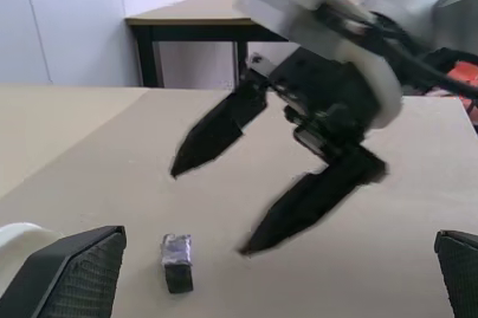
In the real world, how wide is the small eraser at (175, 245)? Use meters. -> Approximately 0.016 m
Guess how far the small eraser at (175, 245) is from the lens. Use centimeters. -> Approximately 27.7 cm
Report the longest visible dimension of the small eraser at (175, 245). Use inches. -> Approximately 1.4 in
